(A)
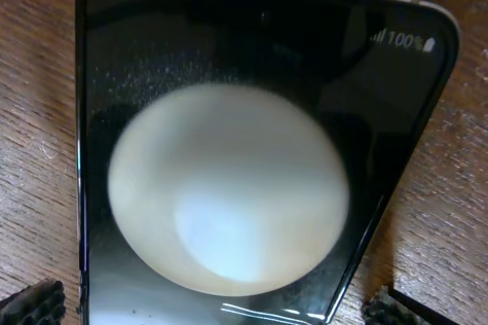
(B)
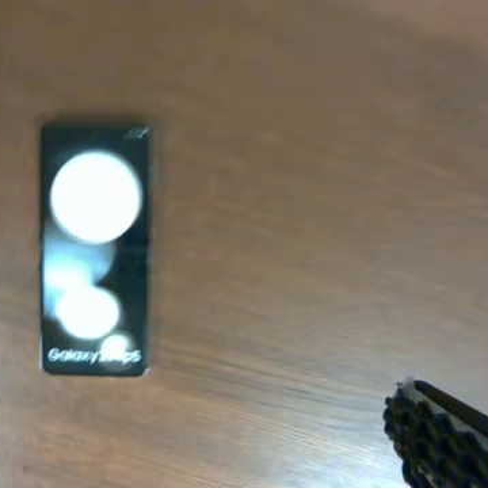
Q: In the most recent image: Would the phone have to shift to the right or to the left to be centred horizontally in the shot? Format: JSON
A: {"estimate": "right"}
